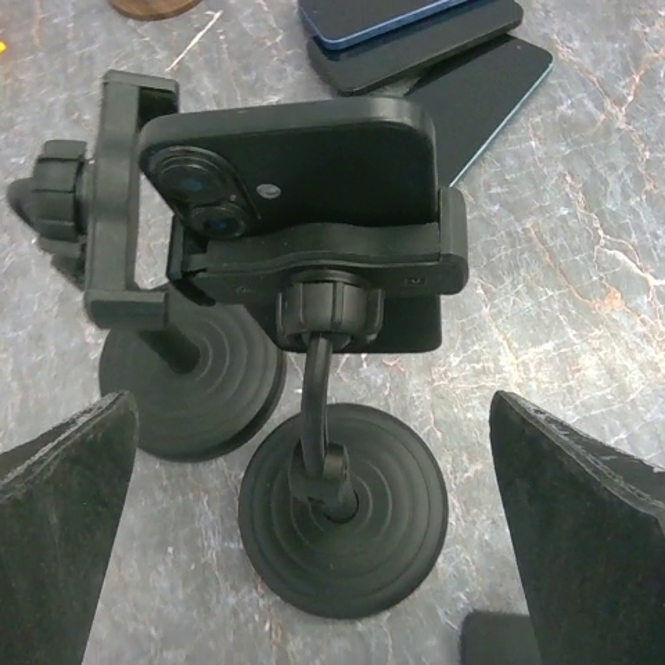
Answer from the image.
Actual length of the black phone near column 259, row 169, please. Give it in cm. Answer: 6.8cm.
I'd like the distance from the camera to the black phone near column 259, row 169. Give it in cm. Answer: 13.9cm.
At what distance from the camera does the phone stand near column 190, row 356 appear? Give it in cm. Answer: 33.7cm.
